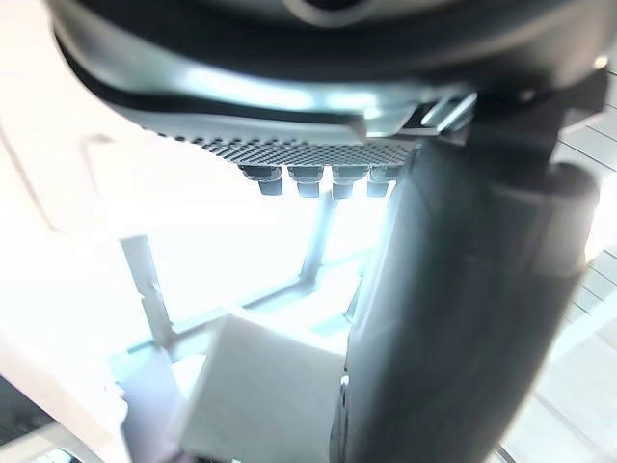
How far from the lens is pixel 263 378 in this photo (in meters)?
0.146

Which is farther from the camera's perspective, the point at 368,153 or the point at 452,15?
the point at 368,153

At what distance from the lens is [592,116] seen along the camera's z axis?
4.3cm

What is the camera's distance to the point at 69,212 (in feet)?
2.590

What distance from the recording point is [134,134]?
0.767 metres

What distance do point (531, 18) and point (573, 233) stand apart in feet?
0.096

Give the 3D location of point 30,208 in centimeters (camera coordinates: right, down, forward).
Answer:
(-73.8, -9.6, 72.2)

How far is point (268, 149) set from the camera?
0.079m

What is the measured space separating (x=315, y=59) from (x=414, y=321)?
0.046m

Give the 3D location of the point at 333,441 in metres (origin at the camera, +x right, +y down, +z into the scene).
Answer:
(0.003, 0.051, 0.076)

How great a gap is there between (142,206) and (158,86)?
1.024 m

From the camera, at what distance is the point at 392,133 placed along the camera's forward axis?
0.061 meters

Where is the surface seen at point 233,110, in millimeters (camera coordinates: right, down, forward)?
(-16, -25, 52)

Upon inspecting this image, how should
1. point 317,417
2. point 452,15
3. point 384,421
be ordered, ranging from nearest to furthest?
point 452,15 → point 384,421 → point 317,417

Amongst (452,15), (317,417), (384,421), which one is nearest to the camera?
(452,15)

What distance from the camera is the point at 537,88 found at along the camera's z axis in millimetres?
43

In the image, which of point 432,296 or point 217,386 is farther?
point 217,386

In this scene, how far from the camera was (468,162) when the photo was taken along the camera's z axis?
0.151 feet

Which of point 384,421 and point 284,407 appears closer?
point 384,421

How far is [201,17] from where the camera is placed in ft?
0.125

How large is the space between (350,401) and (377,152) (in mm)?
61

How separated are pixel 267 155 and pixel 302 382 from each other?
113 mm
